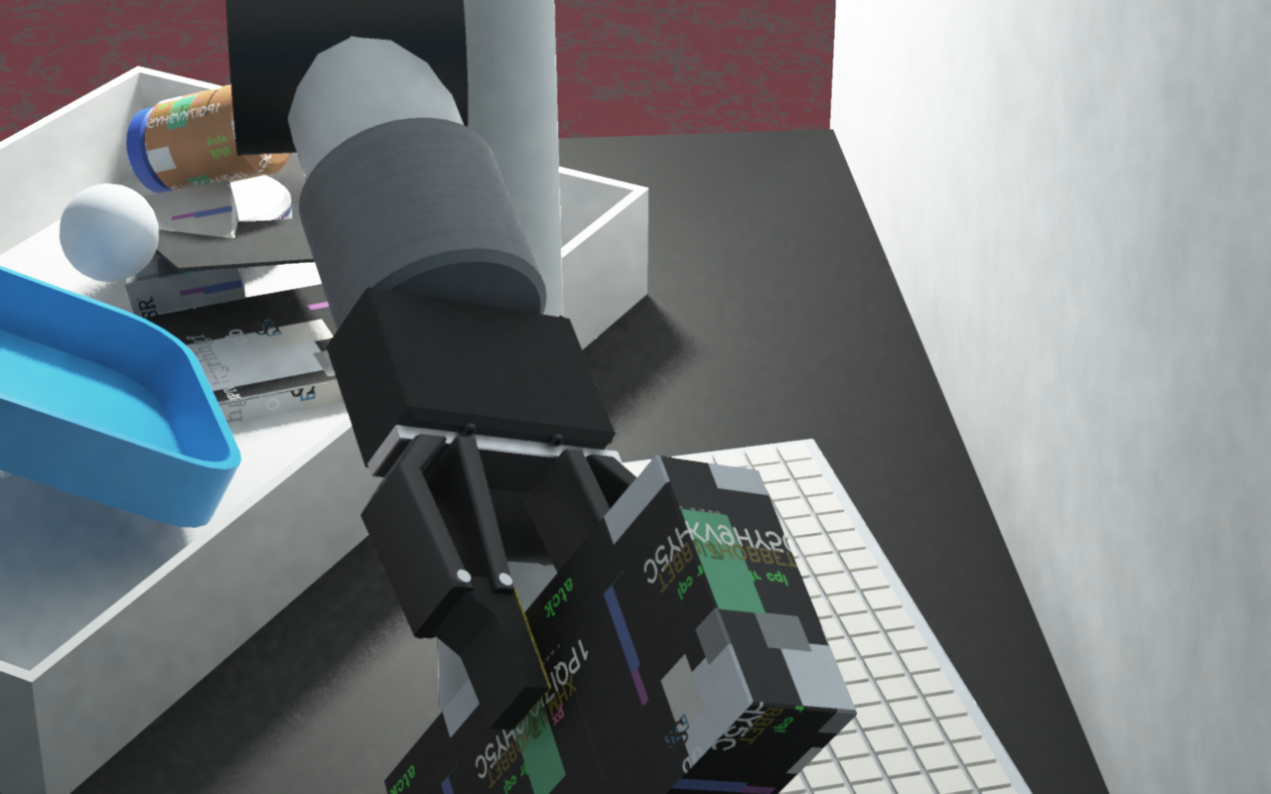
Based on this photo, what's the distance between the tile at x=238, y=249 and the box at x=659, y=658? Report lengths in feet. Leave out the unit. 3.0
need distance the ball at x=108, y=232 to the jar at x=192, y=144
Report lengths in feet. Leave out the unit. 0.4
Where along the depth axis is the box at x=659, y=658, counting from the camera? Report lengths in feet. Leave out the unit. 2.4
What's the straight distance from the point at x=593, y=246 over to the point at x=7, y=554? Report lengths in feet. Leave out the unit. 1.3
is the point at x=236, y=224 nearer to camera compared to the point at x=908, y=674 Nope
